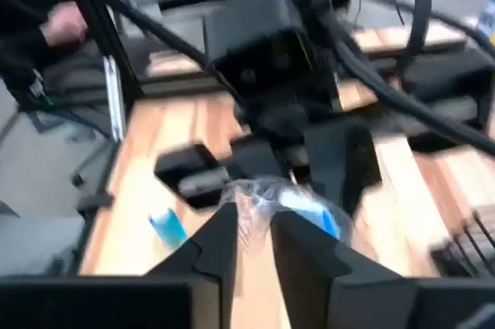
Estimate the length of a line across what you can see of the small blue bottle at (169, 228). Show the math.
True size ≈ 3.3 cm
Endpoints: (158, 235), (180, 222)
Size in the image = √((180 − 158)² + (235 − 222)²) = 26 px
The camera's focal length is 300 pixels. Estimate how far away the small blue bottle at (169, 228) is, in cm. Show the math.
Distance = focal length × true size / size in the image = 300 × 3.3 / 26 = 38.1 cm
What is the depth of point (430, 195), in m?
0.416
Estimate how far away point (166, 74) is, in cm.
67.9
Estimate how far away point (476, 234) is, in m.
0.295
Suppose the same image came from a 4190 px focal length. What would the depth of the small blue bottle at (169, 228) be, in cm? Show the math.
Distance = focal length × true size / size in the image = 4190 × 3.3 / 26 = 531.8 cm
